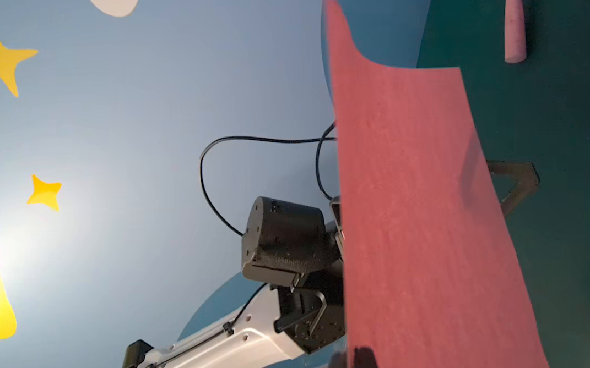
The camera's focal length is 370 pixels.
camera range to the spot at [27, 49] (millimetres) ... 639
farther item, the spot at [503, 21] vs the spot at [243, 17] ... spot at [243, 17]
the spot at [279, 132] z distance from camera (millimetres) ... 742
